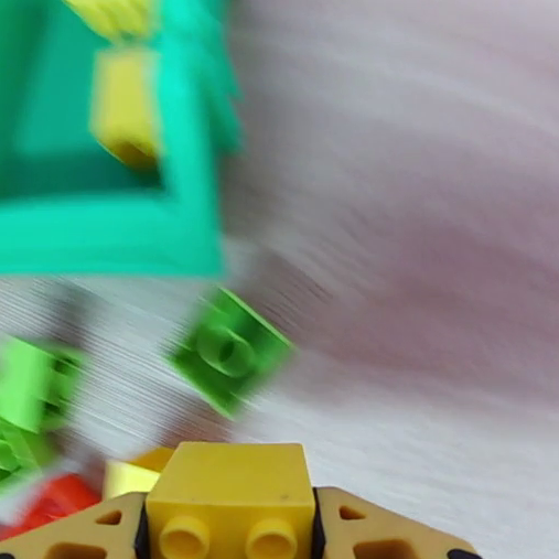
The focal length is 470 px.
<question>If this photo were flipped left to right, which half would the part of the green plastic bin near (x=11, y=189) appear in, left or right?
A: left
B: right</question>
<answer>B</answer>
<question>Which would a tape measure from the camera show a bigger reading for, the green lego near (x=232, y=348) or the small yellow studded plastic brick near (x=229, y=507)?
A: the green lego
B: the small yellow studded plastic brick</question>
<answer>A</answer>
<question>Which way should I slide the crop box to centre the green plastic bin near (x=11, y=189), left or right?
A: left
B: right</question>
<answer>A</answer>
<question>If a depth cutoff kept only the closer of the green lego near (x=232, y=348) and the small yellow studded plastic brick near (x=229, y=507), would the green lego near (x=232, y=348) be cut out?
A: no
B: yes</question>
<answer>B</answer>
